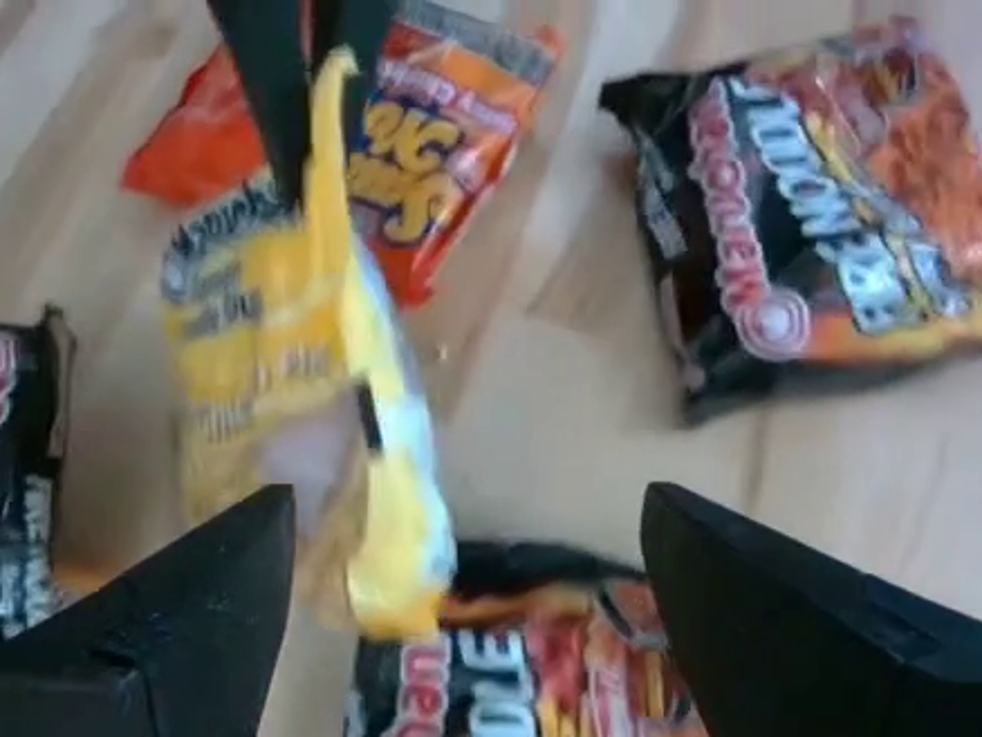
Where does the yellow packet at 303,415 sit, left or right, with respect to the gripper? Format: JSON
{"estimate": "left"}
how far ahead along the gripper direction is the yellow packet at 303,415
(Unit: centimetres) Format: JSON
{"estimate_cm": 4.4}
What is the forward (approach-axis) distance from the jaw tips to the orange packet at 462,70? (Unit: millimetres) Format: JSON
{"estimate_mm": 195}
